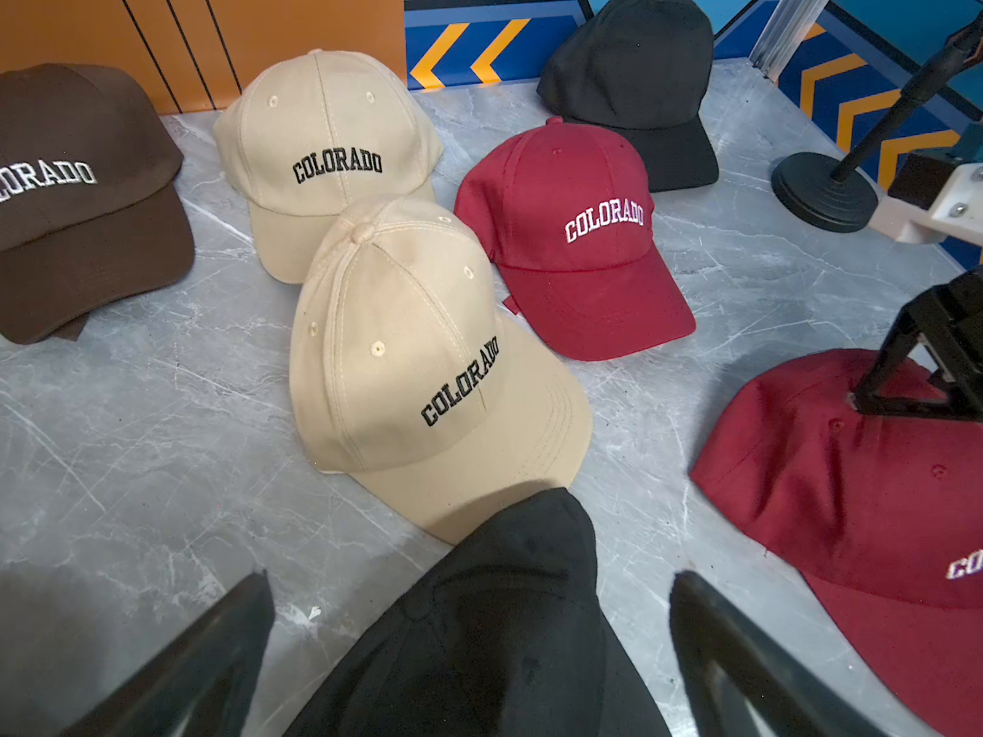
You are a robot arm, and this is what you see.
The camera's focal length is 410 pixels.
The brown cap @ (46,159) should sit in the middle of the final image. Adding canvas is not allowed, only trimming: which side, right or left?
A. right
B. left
A. right
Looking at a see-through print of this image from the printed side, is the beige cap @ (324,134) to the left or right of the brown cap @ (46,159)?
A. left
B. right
B. right
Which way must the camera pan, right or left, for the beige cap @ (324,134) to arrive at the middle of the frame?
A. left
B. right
A. left
